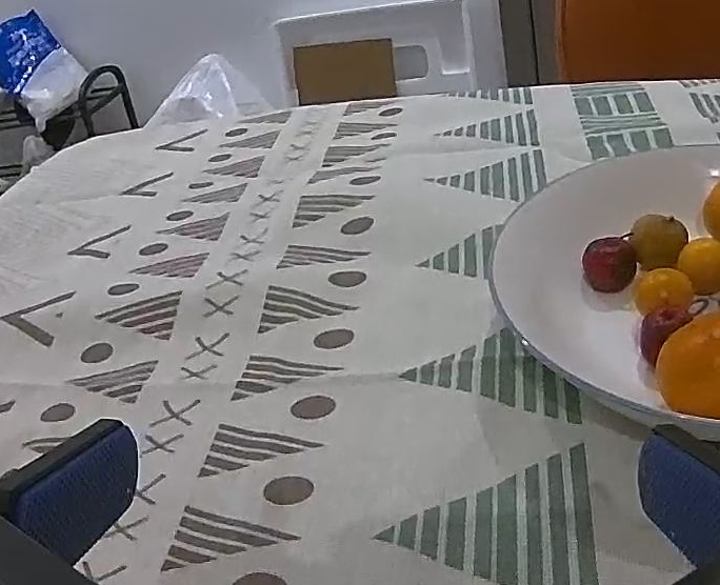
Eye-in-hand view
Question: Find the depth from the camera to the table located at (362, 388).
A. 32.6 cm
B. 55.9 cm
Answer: A

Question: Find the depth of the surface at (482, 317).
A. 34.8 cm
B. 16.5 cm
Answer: A

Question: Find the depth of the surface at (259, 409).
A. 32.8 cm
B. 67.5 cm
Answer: A

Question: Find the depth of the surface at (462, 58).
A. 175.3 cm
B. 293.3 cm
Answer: A

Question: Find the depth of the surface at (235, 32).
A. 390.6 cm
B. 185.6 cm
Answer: B

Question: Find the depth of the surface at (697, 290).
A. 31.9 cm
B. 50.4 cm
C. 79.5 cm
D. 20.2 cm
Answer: A

